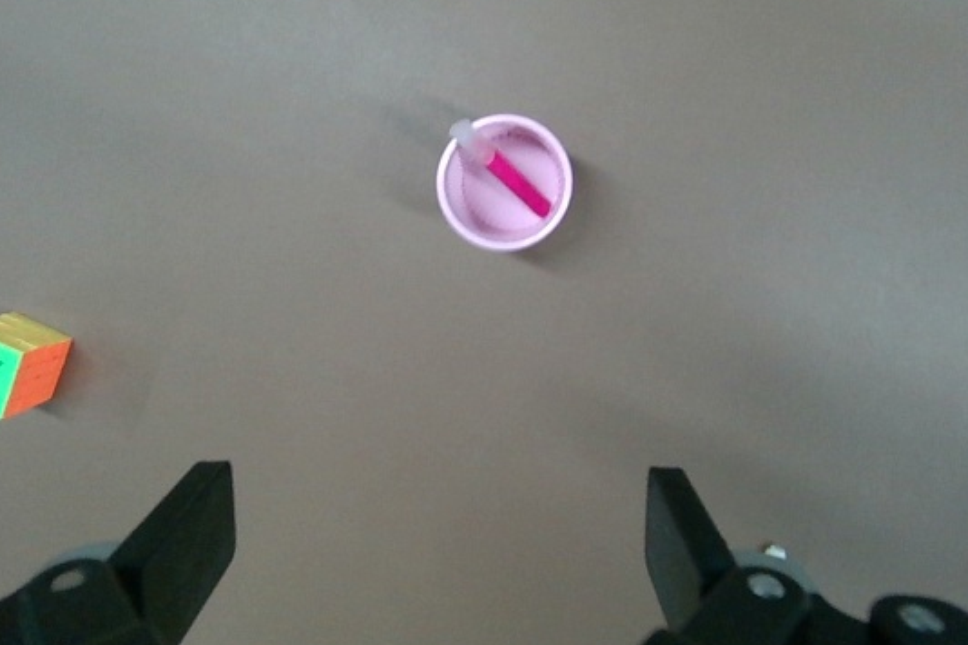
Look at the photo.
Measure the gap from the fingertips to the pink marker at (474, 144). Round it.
0.32 m
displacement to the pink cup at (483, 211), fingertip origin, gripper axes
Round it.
right 0.01 m; up 0.05 m; forward 0.40 m
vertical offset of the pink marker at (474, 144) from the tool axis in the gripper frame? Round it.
up 0.10 m
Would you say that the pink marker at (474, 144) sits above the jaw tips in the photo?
yes
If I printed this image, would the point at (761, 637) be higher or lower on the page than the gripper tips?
lower
